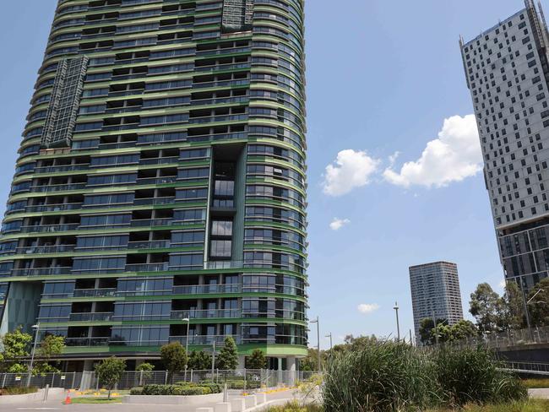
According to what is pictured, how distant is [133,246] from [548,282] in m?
71.1

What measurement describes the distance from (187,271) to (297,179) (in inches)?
933

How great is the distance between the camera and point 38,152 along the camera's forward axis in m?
78.4

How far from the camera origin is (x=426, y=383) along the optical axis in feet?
47.8

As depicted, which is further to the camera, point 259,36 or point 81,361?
point 259,36

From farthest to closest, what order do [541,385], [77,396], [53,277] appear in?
[53,277] → [77,396] → [541,385]

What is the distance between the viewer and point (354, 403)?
42.0 ft

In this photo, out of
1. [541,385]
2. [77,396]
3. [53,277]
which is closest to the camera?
[541,385]

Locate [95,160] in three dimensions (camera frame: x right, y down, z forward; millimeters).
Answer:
(-30895, -7815, 75688)

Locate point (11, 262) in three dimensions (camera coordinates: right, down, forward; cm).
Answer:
(-4280, 927, 7119)

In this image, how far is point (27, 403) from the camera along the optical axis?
34906 mm

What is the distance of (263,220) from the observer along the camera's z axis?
67000 mm

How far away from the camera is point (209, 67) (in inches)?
3083

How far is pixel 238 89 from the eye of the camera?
7550 centimetres

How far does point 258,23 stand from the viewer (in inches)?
3115

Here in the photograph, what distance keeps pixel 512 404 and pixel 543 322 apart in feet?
241

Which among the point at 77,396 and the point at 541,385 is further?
the point at 77,396

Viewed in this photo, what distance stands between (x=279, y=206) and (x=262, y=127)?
13735mm

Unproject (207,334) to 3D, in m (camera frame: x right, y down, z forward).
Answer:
(-9.58, 18.39, 62.47)

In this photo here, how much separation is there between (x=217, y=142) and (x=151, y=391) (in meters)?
45.5

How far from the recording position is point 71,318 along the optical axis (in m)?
65.2

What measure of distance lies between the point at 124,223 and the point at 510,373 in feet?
205

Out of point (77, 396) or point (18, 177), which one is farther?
point (18, 177)
